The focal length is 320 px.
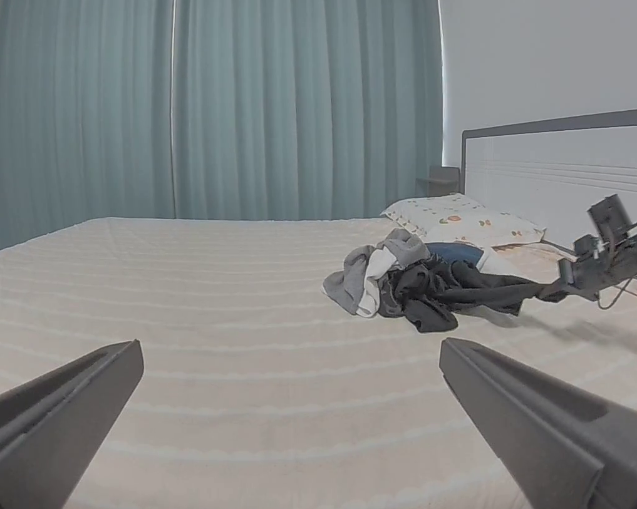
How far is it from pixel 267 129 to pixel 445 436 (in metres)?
1.799

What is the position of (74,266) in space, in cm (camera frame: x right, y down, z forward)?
(-74.7, 6.7, 85.5)

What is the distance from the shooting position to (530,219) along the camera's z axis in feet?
3.698

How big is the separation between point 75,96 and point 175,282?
1.873 metres

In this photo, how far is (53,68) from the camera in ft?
5.147

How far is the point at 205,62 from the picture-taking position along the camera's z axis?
5.469ft

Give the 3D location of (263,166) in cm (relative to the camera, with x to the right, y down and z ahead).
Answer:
(-33.2, -52.8, 189.0)

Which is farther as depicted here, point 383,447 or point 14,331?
point 14,331

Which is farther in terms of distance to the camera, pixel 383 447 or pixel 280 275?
pixel 280 275

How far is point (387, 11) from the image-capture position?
1.642 meters

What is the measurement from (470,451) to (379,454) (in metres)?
0.107

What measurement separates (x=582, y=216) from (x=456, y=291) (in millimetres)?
573

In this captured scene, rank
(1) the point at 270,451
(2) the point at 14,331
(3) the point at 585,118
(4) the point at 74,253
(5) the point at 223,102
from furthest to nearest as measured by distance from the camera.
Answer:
(5) the point at 223,102, (4) the point at 74,253, (3) the point at 585,118, (2) the point at 14,331, (1) the point at 270,451

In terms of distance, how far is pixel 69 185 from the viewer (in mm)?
1844

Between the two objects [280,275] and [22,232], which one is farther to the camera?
[22,232]

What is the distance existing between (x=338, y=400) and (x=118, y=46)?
7.566ft

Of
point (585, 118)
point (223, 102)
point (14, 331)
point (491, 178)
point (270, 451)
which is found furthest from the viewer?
point (223, 102)

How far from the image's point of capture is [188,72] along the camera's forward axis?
1.678 metres

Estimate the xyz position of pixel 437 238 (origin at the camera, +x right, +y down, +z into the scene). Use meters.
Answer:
(0.416, -0.048, 1.115)

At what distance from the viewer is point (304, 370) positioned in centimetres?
51.5

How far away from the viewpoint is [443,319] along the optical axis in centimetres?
63.7

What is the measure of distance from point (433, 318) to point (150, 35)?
85.67 inches

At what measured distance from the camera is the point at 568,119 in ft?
2.811
